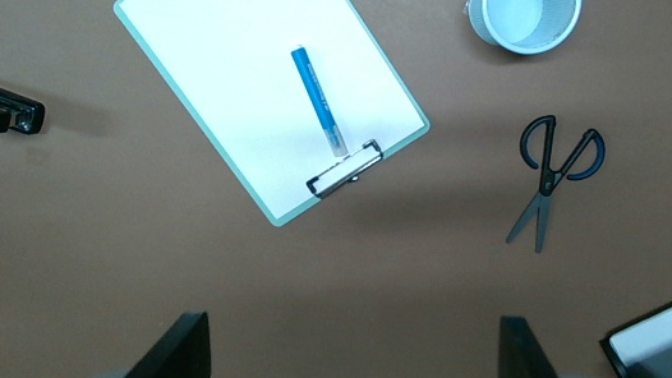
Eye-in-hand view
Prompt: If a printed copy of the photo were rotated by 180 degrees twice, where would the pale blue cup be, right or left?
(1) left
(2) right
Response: (2)

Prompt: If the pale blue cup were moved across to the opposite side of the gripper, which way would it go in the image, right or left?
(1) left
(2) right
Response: (1)

